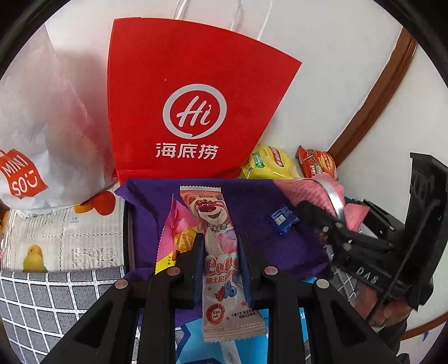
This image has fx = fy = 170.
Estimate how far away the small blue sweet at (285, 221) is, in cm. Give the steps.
Physical span ≈ 4.4 cm
Endpoints: (275, 211), (291, 227)
Span in pixels = sqrt((291 - 275)^2 + (227 - 211)^2) = 23 px
Depth = focal length * physical span / span in pixels = 170 * 4.4 / 23 = 32.5 cm
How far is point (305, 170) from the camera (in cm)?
47.8
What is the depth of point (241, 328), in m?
0.07
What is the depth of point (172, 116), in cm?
19.8
